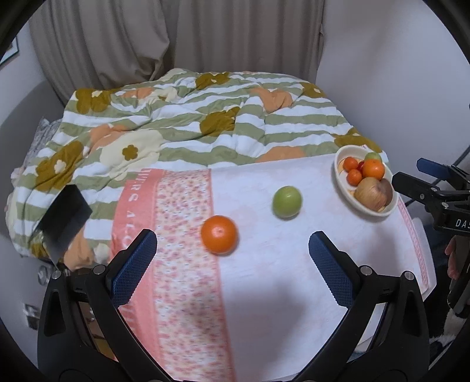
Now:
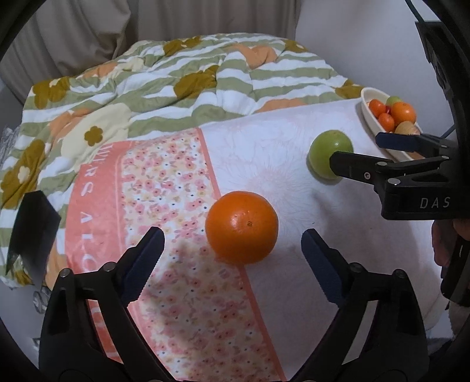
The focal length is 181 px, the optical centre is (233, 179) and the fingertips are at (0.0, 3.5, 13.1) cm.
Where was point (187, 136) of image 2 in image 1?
[201, 177]
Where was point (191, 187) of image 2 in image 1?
[198, 209]
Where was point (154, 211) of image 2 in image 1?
[174, 218]
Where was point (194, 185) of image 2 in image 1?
[199, 208]
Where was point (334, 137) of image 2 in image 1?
[287, 191]
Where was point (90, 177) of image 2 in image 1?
[135, 190]
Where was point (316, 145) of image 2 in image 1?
[275, 195]
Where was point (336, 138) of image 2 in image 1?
[288, 192]
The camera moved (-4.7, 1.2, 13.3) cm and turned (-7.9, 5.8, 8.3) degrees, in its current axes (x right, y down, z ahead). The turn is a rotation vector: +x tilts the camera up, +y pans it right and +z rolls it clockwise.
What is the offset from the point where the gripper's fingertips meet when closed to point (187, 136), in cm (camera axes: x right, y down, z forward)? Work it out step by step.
Match in image 1: (201, 177)
Lens distortion: small
Corrected for the turn = (201, 177) rotated by (7.9, -5.8, -8.3) degrees = (180, 158)
Shift in y = 158 - 136 = 22 px
Pixels from centre = 158 - 179 = -21 px
Depth = (focal length × move down - pixels from centre × move ahead) / shift = (181 × 1.2 - (-21) × 13.3) / 22 = (217.2 - (-279.3)) / 22 = 496.5 / 22 = 22.6 cm
Right of the camera ≈ -6.1 cm
Down from the camera ≈ -5.6 cm
From the fingertips = (right, down, depth) - fingertips = (-6.1, -5.6, 22.6) - (0.0, 3.5, 13.1) = (-6.1, -9.1, 9.5) cm
Between the fingers? no
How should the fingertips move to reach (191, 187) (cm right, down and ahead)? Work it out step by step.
Match in image 1: (198, 209)
Lens distortion: small
Corrected for the turn = (198, 209) rotated by (7.9, -5.8, -8.3) degrees = (182, 190)
Shift in x = 182 - 191 = -9 px, too small to triangulate
Depth by eye ≈ 18.4 cm
Right of the camera = (x - centre x) × depth / focal length = (191 - 233) × 18.4 / 181 = -4.3 cm
Down from the camera = (y - centre y) × depth / focal length = (187 - 179) × 18.4 / 181 = 0.8 cm
From the fingertips = (right, down, depth) - fingertips = (-4.3, 0.8, 18.4) - (0.0, 3.5, 13.1) = (-4.3, -2.7, 5.3) cm
Between the fingers? no
